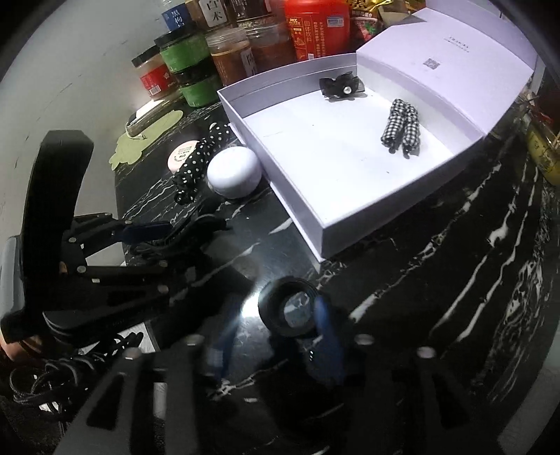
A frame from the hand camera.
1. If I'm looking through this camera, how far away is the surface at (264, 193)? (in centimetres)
The camera is 20.6cm from the surface at (264, 193).
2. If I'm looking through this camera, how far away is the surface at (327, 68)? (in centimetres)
The camera is 23.6cm from the surface at (327, 68).
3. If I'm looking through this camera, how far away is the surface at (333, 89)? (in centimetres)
The camera is 23.5cm from the surface at (333, 89).
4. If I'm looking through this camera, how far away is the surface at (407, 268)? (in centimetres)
The camera is 15.6cm from the surface at (407, 268).
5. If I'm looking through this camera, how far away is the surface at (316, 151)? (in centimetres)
The camera is 21.5cm from the surface at (316, 151).
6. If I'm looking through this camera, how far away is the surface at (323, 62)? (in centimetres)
The camera is 22.7cm from the surface at (323, 62).
